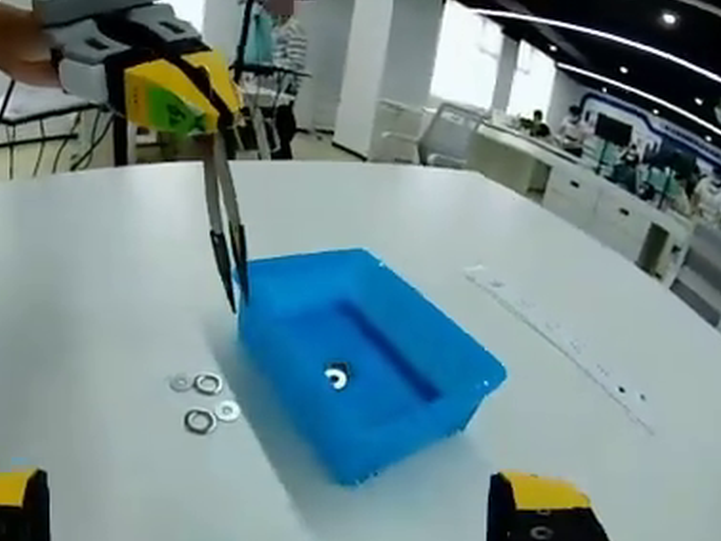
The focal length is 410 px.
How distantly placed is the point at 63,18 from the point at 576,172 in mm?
2679

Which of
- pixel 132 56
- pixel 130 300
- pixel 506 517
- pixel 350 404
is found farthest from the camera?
pixel 130 300

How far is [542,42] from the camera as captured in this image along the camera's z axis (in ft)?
17.254

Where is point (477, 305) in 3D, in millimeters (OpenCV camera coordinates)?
(126, 35, 417)

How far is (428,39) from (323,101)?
1.490m

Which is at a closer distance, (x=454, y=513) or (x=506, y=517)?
(x=506, y=517)

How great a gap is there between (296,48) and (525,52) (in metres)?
5.284

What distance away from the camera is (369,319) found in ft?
1.098

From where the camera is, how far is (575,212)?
7.540 ft

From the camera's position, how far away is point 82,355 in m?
0.222

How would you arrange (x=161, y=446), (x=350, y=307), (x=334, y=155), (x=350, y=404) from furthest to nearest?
(x=334, y=155) → (x=350, y=307) → (x=350, y=404) → (x=161, y=446)

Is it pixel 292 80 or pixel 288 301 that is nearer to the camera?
pixel 288 301

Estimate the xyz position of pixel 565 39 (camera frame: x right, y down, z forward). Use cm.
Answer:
(328.0, -343.7, 477.5)

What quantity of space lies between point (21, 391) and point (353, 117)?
4.380 meters

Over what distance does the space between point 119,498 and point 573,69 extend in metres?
7.409

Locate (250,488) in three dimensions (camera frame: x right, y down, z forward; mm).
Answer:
(-52, 113, 181)

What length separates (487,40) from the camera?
4975 mm

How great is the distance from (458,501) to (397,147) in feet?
12.400

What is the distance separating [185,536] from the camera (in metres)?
0.145

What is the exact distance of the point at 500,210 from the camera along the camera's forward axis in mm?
816

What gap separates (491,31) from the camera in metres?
4.962

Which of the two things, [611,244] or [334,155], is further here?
[334,155]

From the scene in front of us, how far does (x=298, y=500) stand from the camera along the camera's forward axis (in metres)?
0.183
